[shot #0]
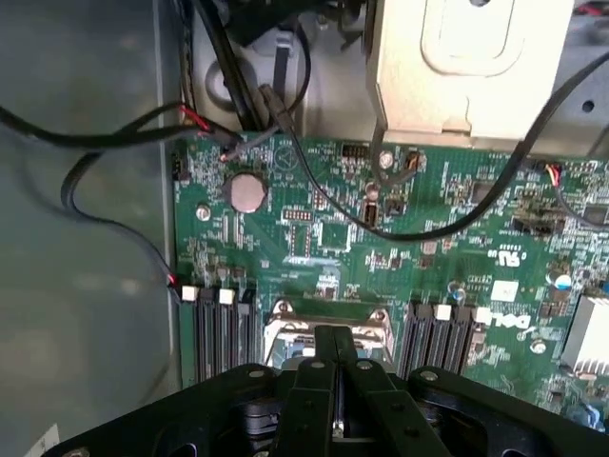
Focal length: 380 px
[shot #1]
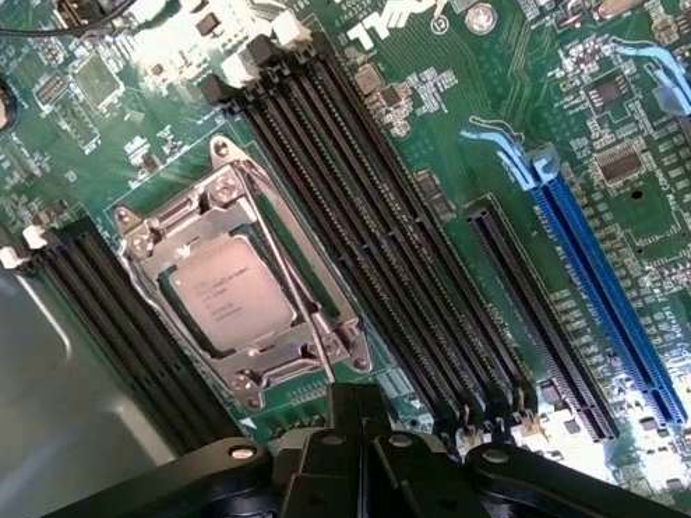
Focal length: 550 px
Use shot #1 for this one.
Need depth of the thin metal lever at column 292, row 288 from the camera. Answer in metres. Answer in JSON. {"result_m": 0.197}
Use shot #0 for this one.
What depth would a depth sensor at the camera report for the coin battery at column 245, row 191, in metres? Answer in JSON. {"result_m": 0.196}
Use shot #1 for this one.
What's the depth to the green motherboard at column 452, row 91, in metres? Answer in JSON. {"result_m": 0.164}
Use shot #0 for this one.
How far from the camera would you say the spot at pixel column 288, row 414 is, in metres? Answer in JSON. {"result_m": 0.080}
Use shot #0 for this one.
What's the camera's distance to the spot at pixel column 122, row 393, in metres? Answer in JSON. {"result_m": 0.172}
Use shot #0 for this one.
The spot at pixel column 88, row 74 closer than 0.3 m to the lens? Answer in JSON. {"result": true}
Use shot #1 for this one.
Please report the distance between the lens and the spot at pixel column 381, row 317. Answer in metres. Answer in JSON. {"result_m": 0.195}
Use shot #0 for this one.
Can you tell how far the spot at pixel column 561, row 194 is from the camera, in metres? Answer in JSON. {"result_m": 0.189}
